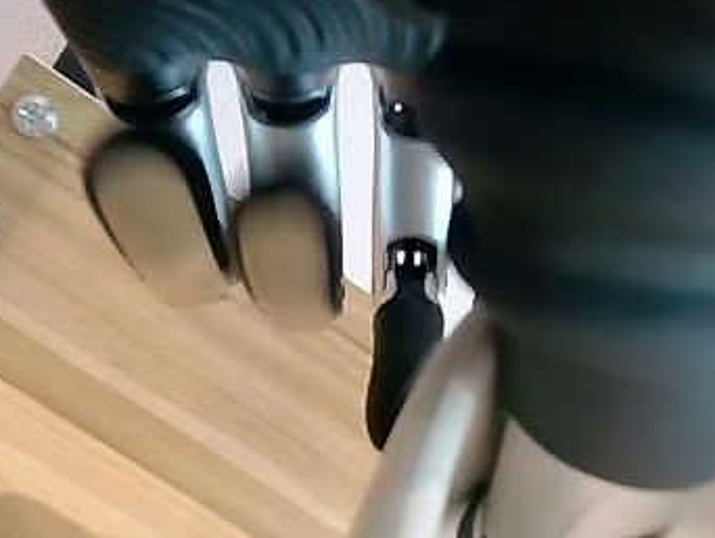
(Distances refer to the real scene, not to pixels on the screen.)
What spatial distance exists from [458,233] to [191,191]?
0.170 ft

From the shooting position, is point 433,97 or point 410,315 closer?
point 433,97

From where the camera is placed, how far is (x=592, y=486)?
64mm

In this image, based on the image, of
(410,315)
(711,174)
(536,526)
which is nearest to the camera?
(711,174)

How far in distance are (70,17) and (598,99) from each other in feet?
0.20

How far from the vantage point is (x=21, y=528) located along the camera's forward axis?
8.4 cm

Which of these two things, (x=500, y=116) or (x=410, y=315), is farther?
(x=410, y=315)

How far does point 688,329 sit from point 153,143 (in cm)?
7.4

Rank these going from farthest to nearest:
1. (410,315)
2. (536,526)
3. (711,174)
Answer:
(410,315) > (536,526) > (711,174)

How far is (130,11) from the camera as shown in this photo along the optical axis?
75 millimetres

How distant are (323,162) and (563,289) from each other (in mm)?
58

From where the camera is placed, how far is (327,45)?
0.08 m

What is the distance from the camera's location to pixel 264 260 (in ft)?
0.36

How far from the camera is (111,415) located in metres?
0.14

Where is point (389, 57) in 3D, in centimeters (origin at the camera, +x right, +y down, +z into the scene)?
(0.4, -2.4, 7.9)

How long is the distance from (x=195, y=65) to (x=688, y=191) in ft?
0.21

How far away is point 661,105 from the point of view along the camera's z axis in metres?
0.05

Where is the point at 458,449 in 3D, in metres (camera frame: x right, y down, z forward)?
(0.011, 0.019, 0.065)

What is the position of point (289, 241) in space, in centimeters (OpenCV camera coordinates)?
(-1.1, -0.4, 10.6)

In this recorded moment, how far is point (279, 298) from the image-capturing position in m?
0.12

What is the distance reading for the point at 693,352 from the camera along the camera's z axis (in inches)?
2.11
